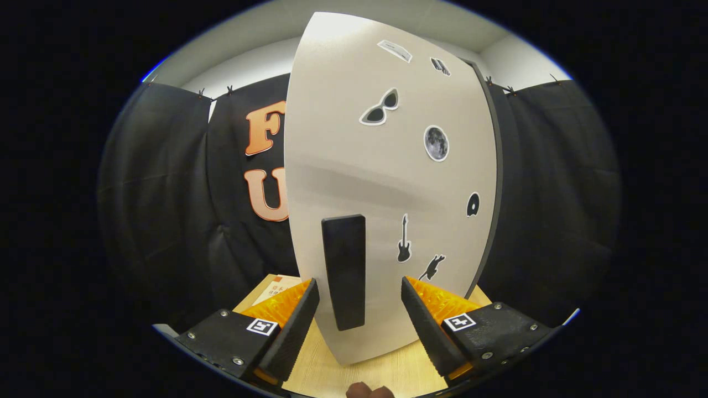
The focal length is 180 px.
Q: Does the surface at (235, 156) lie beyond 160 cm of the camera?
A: no
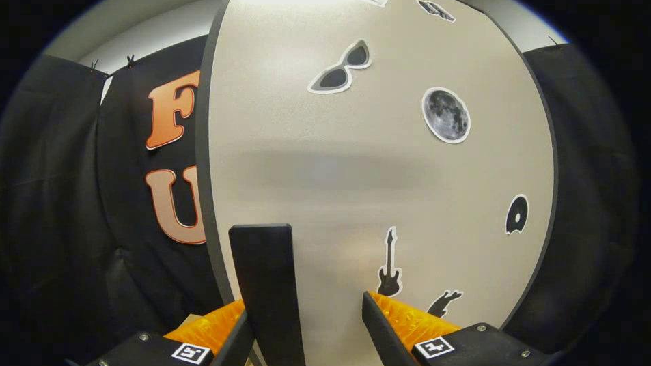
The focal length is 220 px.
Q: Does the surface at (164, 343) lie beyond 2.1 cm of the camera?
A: yes
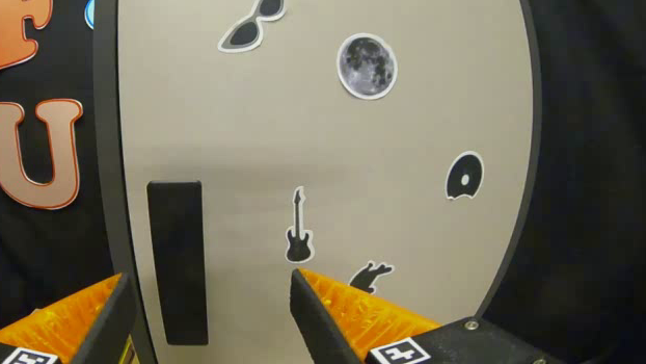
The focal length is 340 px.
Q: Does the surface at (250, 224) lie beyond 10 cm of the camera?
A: yes
